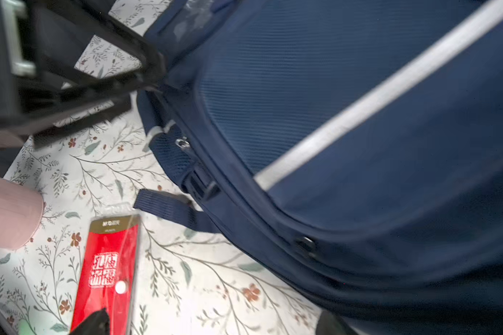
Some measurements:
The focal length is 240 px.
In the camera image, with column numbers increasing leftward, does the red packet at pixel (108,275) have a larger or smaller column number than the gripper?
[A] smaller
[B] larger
B
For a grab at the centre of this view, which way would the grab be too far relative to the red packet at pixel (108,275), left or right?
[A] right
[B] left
A
